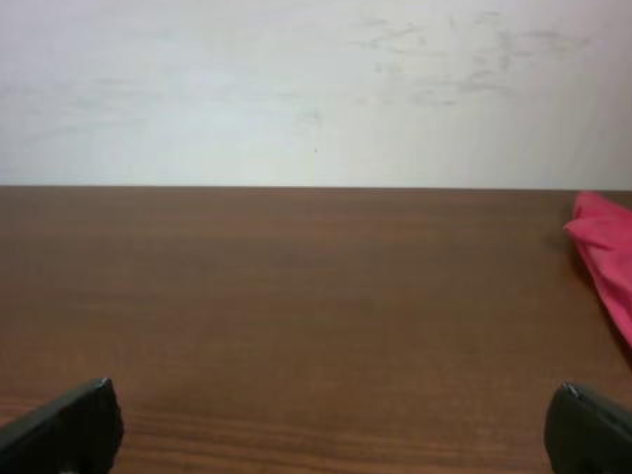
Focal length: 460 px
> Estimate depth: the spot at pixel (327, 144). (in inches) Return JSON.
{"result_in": 23.6}
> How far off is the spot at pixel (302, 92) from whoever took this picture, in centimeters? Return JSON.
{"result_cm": 57.2}
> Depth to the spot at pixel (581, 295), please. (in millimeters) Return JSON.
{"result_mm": 397}
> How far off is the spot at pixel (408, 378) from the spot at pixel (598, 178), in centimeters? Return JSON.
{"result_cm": 43.0}
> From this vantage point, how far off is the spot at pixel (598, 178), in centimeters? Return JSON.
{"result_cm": 57.7}
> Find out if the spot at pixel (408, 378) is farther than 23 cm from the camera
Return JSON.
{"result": true}
